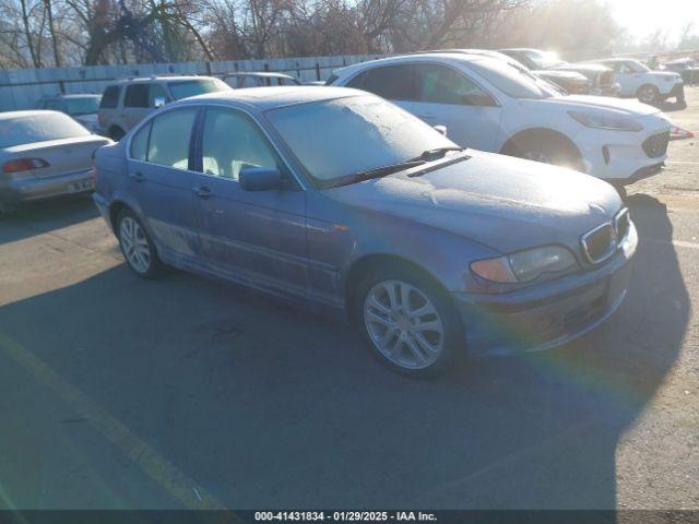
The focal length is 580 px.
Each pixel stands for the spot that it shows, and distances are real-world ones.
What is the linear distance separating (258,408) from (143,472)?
2.28 feet

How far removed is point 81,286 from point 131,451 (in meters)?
2.95

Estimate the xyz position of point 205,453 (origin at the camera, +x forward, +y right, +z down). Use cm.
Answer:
(299, -74, 99)

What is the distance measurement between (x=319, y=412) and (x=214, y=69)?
21877 millimetres

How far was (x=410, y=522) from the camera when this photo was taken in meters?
2.46

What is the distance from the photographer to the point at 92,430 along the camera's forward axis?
10.7ft

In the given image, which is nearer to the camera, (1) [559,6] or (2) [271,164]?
(2) [271,164]

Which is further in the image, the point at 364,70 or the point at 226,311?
the point at 364,70

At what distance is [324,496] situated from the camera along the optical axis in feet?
8.63

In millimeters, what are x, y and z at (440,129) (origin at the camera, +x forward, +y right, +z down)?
(5133, 810, -1178)

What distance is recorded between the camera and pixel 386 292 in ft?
11.3

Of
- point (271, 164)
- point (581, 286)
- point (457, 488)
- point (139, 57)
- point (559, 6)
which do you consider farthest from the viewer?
point (559, 6)

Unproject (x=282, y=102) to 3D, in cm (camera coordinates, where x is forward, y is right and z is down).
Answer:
(430, -50, -119)

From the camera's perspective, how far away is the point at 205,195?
439cm

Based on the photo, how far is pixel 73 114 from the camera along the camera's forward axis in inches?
567

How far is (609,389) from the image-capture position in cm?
319

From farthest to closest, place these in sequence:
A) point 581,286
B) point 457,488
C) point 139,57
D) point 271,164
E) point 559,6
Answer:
1. point 559,6
2. point 139,57
3. point 271,164
4. point 581,286
5. point 457,488

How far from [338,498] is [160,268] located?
3.47 meters

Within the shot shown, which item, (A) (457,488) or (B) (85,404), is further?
(B) (85,404)

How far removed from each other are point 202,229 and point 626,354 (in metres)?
3.13

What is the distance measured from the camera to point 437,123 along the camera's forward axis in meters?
7.14

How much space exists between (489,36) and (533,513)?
3581 cm

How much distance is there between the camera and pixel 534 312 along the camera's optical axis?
9.95ft
